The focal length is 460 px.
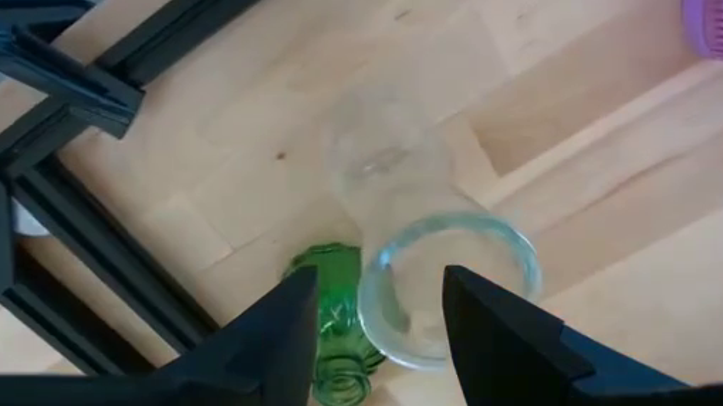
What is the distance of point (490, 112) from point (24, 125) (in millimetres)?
226

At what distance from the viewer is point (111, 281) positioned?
9.57 inches

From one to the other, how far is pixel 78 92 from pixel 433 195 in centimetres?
17.7

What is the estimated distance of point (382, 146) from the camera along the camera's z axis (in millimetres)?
243

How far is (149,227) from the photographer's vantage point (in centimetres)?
24.8

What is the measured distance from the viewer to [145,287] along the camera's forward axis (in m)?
0.25

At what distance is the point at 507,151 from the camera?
0.25 meters

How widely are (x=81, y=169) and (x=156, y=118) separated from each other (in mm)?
50

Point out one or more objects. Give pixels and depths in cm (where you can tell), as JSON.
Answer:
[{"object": "clear narrow-necked vase", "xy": [425, 249]}, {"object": "green vase", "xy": [340, 348], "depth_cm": 22.2}, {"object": "bracket", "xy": [33, 50], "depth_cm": 17.8}]

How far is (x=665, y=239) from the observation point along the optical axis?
0.29 metres

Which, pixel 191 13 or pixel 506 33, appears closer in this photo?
pixel 191 13

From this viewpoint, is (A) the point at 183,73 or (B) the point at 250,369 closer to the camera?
(B) the point at 250,369

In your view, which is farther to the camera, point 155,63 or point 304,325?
point 155,63

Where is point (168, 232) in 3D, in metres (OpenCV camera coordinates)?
(-0.108, 0.016, 0.251)

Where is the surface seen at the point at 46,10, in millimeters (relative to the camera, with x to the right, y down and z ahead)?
(-144, -88, 200)

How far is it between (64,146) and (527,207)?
0.826 ft

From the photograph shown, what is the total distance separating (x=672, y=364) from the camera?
336mm

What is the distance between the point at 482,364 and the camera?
0.278 feet
